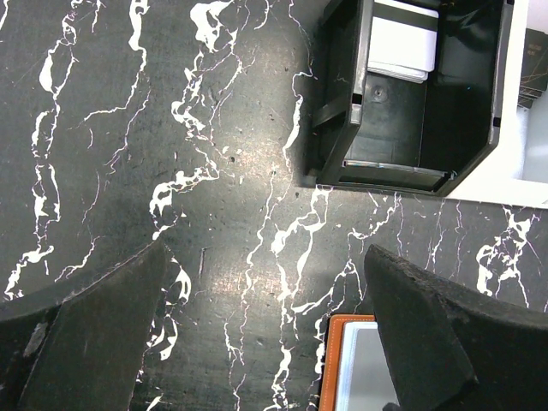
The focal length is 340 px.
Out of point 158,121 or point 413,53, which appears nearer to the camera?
point 158,121

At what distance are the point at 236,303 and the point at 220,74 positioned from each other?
0.195m

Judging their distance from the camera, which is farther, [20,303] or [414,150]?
[414,150]

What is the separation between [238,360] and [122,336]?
21.1 cm

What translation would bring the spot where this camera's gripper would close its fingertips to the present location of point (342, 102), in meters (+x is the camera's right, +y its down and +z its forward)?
(0.054, -0.092, 0.083)

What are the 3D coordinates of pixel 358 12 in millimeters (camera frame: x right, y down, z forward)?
(60, -130, 221)

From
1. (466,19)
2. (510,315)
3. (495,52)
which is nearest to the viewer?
(510,315)

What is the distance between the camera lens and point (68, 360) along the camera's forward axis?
7.8 centimetres

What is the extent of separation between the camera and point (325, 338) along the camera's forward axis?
310 mm

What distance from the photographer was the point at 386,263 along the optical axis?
0.122m

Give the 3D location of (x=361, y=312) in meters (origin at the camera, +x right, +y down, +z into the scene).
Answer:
(0.088, 0.098, 0.315)

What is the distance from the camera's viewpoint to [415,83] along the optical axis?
12.29 inches

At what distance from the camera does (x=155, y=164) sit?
0.272 m

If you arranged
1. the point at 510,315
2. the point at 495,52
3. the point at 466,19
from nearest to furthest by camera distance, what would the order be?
1. the point at 510,315
2. the point at 495,52
3. the point at 466,19

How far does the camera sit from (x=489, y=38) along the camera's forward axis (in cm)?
25.0

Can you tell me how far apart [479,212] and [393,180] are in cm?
12.7

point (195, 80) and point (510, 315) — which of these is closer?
point (510, 315)

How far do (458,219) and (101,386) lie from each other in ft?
1.106

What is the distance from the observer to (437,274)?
0.329m

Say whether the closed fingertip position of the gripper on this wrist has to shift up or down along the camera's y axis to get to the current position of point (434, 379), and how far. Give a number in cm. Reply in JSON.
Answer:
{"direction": "down", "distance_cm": 2.6}

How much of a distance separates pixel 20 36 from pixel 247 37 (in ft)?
0.566

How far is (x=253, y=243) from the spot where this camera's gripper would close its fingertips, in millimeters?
143

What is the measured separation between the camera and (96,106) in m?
0.261

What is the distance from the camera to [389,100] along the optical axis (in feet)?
1.010

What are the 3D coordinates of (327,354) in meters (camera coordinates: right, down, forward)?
(0.055, 0.135, 0.308)

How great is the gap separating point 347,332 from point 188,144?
21.8 centimetres

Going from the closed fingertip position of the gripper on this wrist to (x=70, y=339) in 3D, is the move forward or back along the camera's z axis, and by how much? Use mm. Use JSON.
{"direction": "back", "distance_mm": 70}
